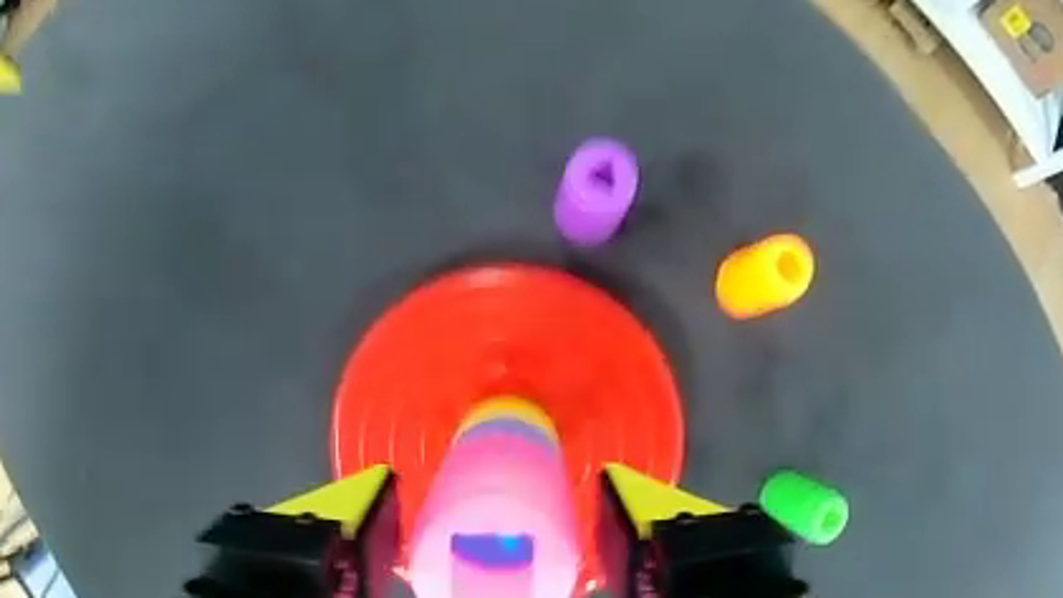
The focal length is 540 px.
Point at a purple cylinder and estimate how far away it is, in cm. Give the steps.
Location: (599, 185)
Endpoints: (561, 179), (632, 205)
Size in pixels = sqrt((632 - 561)**2 + (205 - 179)**2) = 76 px
Real size ~ 3.2 cm
Depth = focal length * real size / size in pixels = 540 * 3.2 / 76 = 22.7 cm
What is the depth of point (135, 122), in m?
0.283
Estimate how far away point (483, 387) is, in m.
0.236
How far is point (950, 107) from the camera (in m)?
1.033
